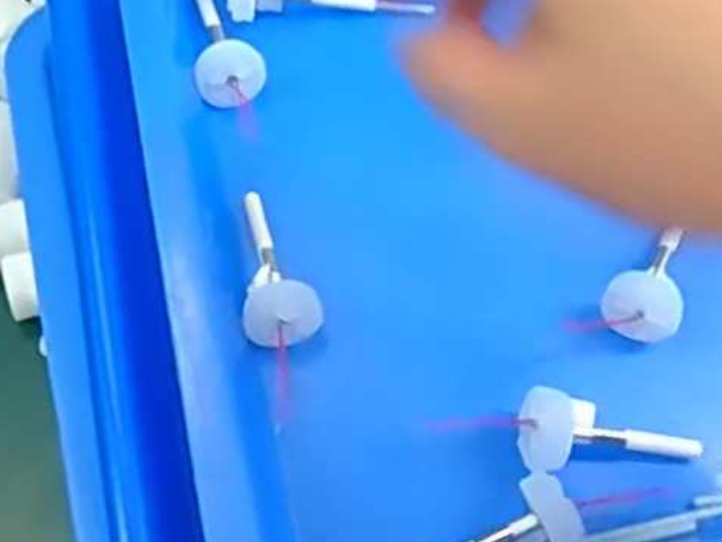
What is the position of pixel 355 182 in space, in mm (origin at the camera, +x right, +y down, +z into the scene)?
(-2, -28, 320)

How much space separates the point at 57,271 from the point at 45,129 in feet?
0.160

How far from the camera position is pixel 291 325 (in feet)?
0.899

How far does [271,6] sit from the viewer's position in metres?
0.334

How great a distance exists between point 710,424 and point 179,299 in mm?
145

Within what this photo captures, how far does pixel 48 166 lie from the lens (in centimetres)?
29.5

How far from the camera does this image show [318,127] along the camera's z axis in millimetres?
323

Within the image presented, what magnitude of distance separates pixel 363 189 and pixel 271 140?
1.27 inches

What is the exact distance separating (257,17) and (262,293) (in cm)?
10.7

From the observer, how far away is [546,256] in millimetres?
318

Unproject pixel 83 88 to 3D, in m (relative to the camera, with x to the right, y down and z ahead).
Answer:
(-0.081, -0.054, 0.298)

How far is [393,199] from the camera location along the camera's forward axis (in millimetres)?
321

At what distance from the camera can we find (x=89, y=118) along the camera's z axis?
0.293 metres

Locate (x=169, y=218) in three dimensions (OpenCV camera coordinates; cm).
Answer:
(-5.2, -1.4, 27.8)

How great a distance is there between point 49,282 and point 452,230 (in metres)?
0.122

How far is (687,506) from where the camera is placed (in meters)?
0.267

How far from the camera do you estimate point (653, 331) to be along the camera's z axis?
279 mm

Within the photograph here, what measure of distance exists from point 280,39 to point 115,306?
11.3 cm
